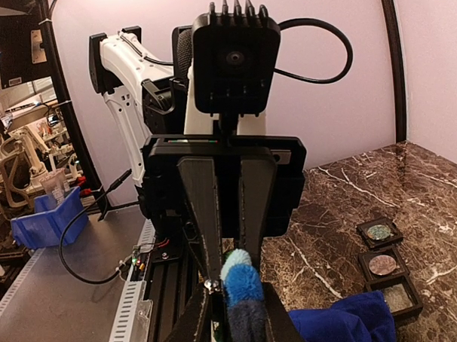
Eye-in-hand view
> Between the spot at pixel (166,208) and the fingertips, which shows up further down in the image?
In the image, the fingertips appear further down.
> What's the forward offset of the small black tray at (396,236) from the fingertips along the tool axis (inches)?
It's 8.9 in.
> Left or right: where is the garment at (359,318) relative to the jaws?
Should be right.
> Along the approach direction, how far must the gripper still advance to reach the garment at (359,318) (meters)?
It's 0.074 m.
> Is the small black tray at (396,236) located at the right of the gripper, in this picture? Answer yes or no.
Yes
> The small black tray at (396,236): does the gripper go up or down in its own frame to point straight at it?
You'd move down.
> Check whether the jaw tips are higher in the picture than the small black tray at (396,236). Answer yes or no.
No.
